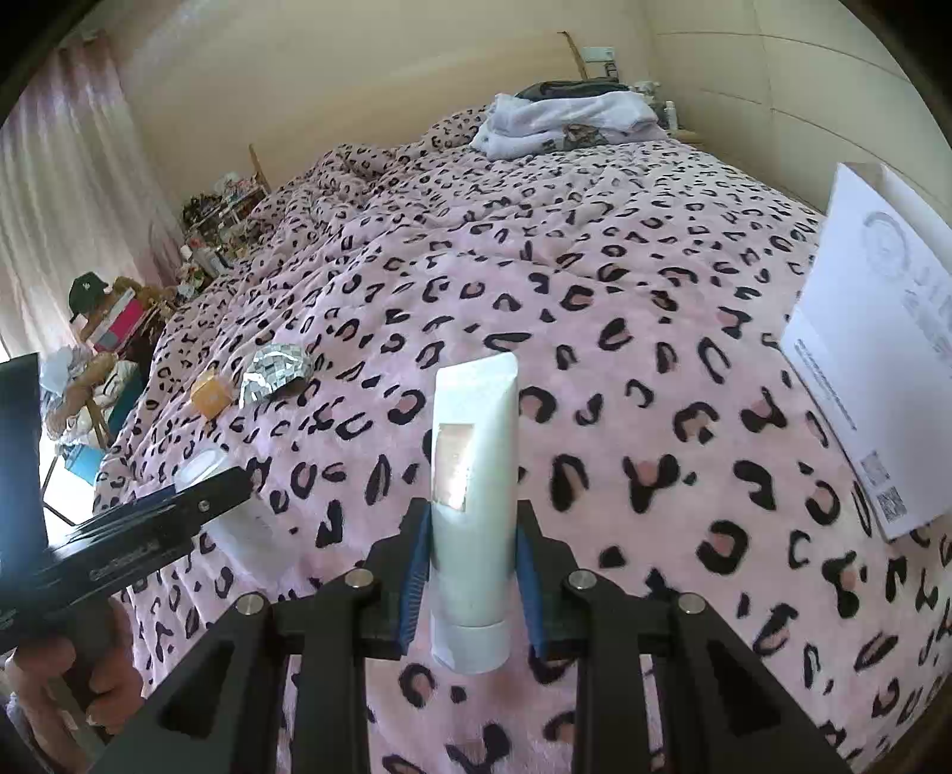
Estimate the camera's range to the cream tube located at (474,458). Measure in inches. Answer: 4.0 in
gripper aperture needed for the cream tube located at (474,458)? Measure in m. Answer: 0.026 m
